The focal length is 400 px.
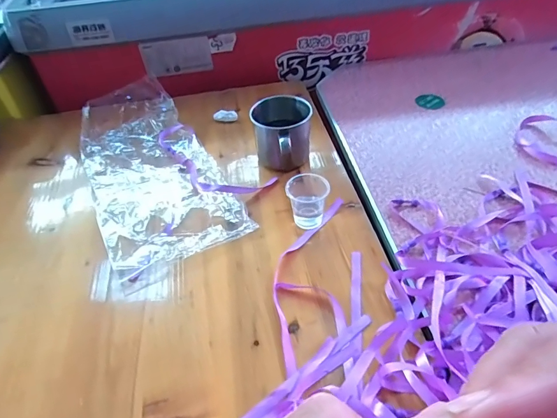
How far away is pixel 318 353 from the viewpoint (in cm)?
36.9

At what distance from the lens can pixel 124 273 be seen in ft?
1.470

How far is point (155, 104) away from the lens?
67.5 centimetres

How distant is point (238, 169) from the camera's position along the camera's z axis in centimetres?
58.2

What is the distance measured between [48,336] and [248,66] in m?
0.635

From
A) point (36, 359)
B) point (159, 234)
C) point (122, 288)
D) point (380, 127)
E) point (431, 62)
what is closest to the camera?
point (36, 359)

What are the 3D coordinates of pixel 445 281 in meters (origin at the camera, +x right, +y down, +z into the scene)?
(0.169, 0.073, 0.401)

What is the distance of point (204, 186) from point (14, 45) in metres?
0.469

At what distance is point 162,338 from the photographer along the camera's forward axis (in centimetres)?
39.3

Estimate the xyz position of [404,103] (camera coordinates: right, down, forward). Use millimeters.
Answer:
(217, -182, 682)

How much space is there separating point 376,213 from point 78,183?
0.421m

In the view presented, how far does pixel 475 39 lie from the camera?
2.649 feet

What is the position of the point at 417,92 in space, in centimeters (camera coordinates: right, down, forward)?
(24.9, -21.0, 71.3)

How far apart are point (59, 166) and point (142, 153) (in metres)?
0.134

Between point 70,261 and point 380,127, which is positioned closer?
point 70,261

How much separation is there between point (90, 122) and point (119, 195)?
0.210 metres

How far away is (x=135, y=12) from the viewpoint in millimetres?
692

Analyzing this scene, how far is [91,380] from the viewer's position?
1.200ft

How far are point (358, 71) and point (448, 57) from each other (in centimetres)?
19.4

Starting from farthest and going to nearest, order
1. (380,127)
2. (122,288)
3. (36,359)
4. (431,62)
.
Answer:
(431,62), (380,127), (122,288), (36,359)

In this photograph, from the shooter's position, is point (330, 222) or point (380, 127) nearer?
point (330, 222)

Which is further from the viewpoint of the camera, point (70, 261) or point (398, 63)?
point (398, 63)

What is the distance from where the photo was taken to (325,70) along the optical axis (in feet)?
2.633
